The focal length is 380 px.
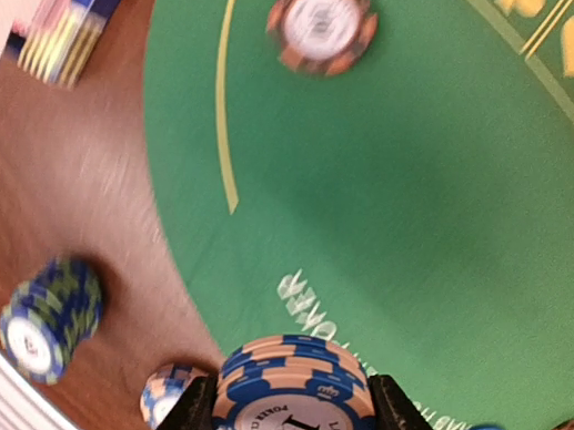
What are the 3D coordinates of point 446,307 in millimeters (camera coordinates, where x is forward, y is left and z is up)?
(164, -75, -44)

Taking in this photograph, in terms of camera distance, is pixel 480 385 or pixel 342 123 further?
pixel 480 385

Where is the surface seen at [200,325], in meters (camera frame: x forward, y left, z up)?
(0.176, 0.042, -0.054)

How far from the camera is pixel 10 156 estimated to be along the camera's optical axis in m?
0.165

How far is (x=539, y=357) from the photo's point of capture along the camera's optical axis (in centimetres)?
16.8

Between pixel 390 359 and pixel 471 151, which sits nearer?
pixel 471 151

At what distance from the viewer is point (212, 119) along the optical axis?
153 mm

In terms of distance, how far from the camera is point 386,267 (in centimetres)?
16.2

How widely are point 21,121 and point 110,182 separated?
0.066m

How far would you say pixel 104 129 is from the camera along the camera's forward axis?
159mm

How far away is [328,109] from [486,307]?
0.121 m

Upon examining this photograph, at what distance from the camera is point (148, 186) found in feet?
0.535

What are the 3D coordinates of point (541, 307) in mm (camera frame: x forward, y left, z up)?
(162, -132, -50)

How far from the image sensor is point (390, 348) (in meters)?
0.170

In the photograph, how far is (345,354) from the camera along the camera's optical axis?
0.086 m

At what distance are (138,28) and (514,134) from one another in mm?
178

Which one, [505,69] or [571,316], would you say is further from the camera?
[571,316]

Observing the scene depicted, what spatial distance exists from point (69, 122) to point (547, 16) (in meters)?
0.238

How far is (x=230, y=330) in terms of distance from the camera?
17.3cm

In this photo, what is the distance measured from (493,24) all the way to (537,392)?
8.01 inches

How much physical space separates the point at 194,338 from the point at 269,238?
0.217ft
